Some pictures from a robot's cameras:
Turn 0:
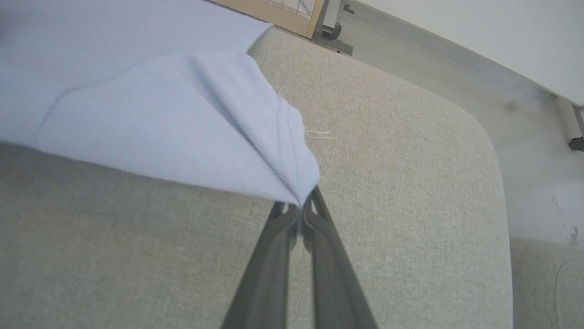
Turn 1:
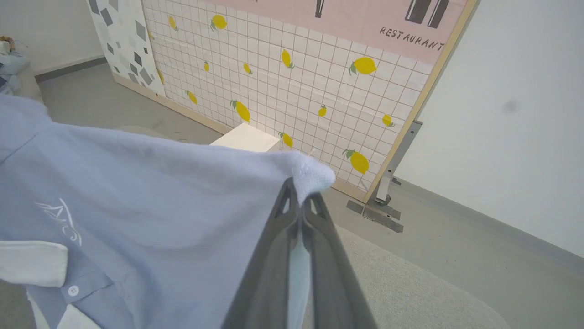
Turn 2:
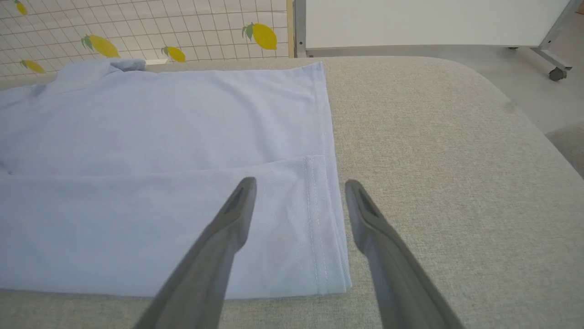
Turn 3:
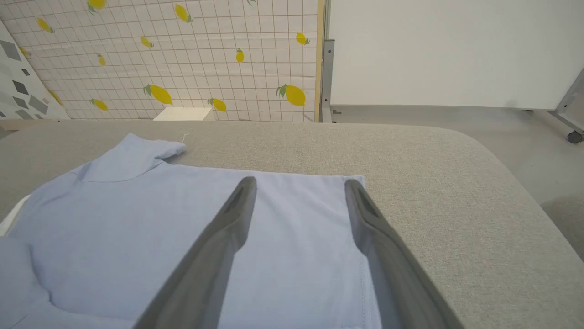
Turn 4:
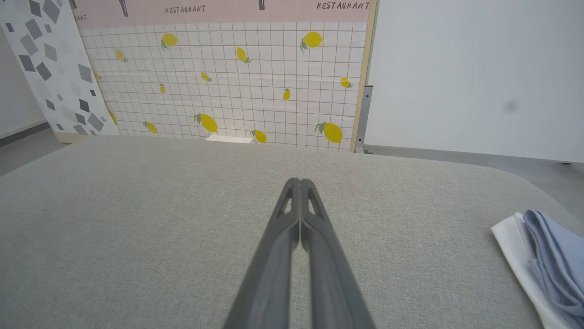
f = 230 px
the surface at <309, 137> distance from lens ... 100 centimeters
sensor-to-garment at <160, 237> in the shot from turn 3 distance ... 26 centimeters
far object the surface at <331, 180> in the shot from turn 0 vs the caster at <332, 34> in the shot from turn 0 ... the caster at <332, 34> in the shot from turn 0
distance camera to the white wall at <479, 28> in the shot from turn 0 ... 76 centimeters
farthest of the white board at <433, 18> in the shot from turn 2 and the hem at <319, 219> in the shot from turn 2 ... the white board
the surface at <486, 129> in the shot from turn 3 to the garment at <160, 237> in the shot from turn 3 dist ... 133 centimeters
